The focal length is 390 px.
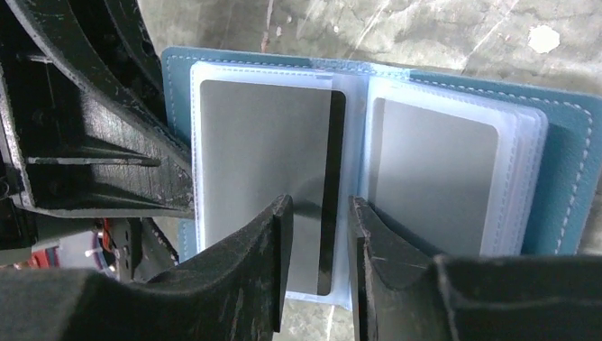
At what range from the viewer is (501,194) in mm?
100

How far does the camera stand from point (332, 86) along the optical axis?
0.13m

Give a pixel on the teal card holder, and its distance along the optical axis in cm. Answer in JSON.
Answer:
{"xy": [569, 169], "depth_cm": 9.5}

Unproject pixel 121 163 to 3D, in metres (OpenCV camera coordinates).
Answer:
(-0.071, -0.003, 0.161)

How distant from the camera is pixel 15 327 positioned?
33 mm

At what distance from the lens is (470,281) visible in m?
0.03

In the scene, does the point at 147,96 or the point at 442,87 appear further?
the point at 147,96

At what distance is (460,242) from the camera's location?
113 mm

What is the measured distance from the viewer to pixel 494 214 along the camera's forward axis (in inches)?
4.05

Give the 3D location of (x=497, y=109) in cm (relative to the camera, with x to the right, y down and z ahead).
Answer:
(5.1, -1.6, 9.7)

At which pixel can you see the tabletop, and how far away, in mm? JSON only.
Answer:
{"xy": [487, 15], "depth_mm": 105}

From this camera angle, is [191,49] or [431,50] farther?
[191,49]

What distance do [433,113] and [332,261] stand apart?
0.07 m

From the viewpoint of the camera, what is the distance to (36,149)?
0.525 ft

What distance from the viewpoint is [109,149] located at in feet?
0.54

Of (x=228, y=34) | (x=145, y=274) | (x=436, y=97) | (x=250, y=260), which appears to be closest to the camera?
(x=250, y=260)

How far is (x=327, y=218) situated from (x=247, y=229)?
4.5 cm

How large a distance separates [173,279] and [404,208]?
0.253 feet

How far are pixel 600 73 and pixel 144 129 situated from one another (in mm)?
148

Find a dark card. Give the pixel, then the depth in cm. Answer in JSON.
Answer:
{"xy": [333, 169], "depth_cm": 14.1}
